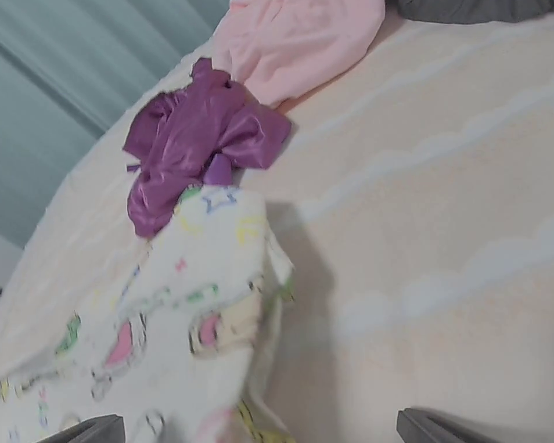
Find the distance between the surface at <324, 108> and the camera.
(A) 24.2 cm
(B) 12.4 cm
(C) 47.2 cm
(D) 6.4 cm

A

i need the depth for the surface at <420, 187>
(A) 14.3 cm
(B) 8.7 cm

A

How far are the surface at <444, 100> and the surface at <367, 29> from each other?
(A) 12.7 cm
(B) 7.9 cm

A

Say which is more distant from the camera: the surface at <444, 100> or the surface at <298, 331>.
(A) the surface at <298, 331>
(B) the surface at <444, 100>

B

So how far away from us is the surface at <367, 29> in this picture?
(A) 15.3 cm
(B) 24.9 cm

B

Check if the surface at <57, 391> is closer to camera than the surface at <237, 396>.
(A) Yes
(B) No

B

